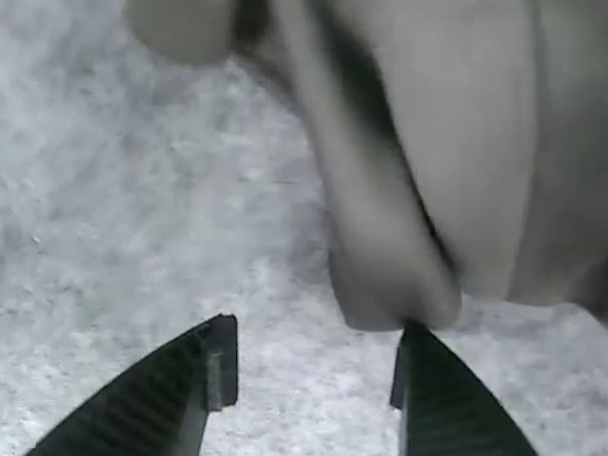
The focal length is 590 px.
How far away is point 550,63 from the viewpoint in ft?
0.374

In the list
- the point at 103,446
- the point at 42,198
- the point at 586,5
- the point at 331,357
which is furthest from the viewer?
the point at 331,357

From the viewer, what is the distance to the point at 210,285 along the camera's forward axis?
0.146m

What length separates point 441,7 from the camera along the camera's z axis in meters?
0.111

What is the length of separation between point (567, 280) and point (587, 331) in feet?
0.074

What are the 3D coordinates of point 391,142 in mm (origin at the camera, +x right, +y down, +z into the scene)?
(17, -17, 120)

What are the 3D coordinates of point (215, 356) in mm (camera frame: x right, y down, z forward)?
(-18, 26, 118)

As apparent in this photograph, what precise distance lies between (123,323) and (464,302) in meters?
0.086

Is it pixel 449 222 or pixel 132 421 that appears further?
pixel 449 222

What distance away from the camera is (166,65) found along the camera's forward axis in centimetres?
11.7

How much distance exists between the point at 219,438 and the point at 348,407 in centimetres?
4.0

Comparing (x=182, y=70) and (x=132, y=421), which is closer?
(x=132, y=421)

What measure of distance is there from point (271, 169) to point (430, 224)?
0.036 m

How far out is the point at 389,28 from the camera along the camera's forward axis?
4.41 inches

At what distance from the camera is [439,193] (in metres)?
0.124

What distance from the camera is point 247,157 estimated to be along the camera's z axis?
128 mm

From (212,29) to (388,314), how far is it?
0.076 m

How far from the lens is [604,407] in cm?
16.5

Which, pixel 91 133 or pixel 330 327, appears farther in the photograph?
pixel 330 327

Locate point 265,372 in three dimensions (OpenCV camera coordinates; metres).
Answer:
(-0.010, 0.039, 0.161)

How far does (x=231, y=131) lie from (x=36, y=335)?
81mm

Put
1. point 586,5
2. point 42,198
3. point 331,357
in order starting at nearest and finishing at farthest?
point 586,5, point 42,198, point 331,357

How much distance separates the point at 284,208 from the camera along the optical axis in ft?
0.440
